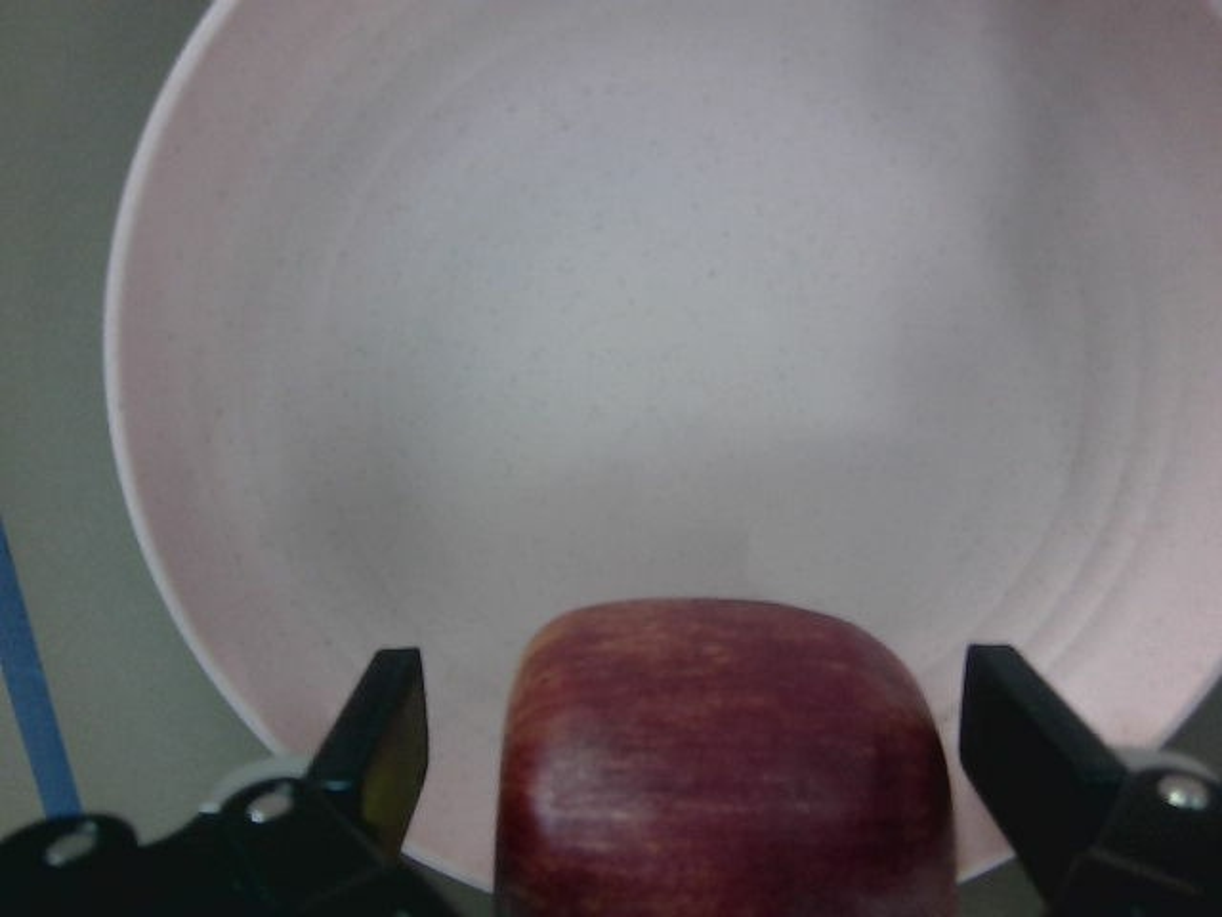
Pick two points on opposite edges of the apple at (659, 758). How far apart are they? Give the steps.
True size: about 6.4 cm
Endpoints: (503, 758), (944, 758)
Apparent size = 944 - 503 = 441 px
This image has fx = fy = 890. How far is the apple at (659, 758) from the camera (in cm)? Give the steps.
Depth = focal length * true size / apparent size = 890 * 6.4 / 441 = 12.9 cm
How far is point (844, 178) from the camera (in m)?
0.153
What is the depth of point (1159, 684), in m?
0.154
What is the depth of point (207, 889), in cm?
9.3
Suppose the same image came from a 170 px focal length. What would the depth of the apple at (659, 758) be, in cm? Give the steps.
Depth = focal length * true size / apparent size = 170 * 6.4 / 441 = 2.5 cm
